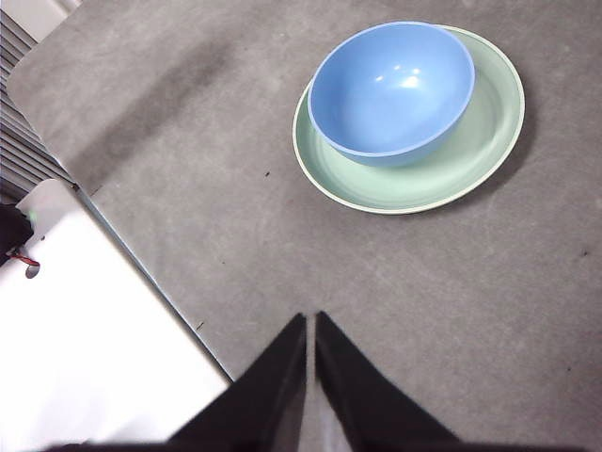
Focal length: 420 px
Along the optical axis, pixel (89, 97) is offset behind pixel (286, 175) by 14 cm.
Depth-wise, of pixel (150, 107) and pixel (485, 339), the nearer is pixel (485, 339).
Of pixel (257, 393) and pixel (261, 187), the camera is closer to pixel (257, 393).
